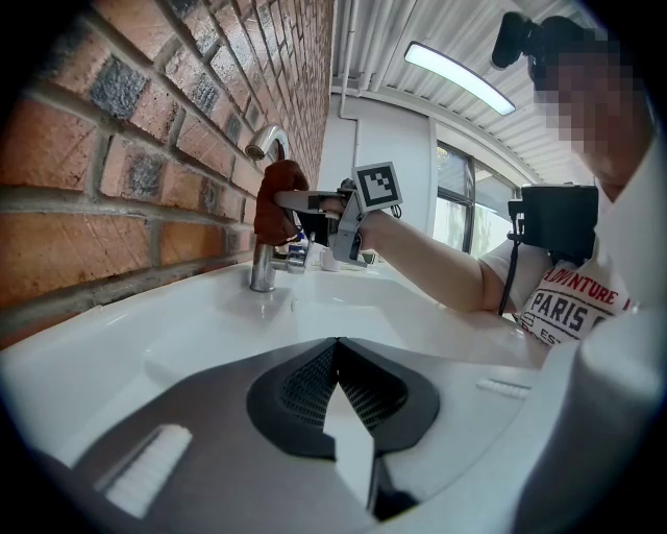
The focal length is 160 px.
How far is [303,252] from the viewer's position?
256 millimetres

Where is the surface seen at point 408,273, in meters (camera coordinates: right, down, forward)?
(0.120, 0.013, 0.242)

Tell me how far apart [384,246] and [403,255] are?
1.30 inches

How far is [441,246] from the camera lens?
0.220 meters

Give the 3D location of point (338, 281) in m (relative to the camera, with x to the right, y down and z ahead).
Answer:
(0.013, 0.052, 0.539)

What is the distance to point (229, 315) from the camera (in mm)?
179

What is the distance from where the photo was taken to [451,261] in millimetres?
210

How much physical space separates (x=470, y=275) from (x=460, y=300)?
45 mm

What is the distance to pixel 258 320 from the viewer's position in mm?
190

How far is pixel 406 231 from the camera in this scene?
0.730ft

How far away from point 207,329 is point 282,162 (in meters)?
0.243

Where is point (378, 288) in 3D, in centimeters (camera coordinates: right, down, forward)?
(15.8, 8.0, 54.6)

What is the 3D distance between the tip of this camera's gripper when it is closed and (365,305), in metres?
0.448

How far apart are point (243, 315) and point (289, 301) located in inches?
3.72

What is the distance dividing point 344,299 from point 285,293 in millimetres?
286

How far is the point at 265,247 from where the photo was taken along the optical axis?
0.245 metres

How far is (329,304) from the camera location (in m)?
0.513

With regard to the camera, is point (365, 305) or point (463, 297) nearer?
point (463, 297)

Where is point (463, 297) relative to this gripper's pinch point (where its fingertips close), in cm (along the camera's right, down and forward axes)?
(20.0, -0.2, 10.0)

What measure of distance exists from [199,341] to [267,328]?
0.080 meters

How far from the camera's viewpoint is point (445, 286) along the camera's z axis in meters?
0.217
